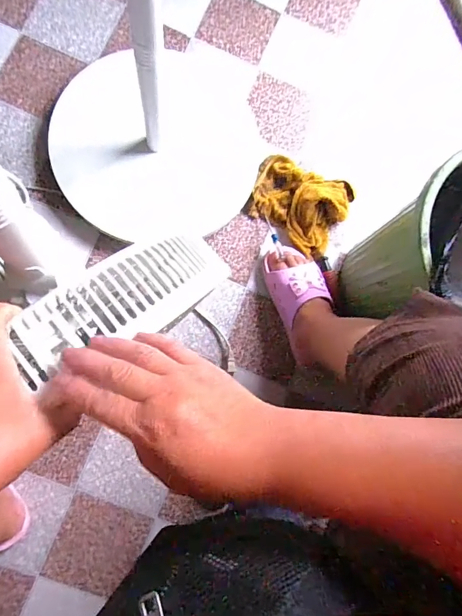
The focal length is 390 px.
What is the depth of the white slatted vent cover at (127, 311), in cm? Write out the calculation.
Endpoints: (12, 354), (216, 253)
Real size: about 19.4 cm
Apparent size = sqrt((216 - 12)^2 + (354 - 253)^2) = 228 px
Distance = focal length * real size / apparent size = 390 * 19.4 / 228 = 33.2 cm
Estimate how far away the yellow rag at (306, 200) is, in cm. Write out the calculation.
Endpoints: (254, 182), (345, 220)
Real size: about 18.1 cm
Apparent size = sqrt((345 - 254)^2 + (220 - 182)^2) = 99 px
Distance = focal length * real size / apparent size = 390 * 18.1 / 99 = 71.3 cm
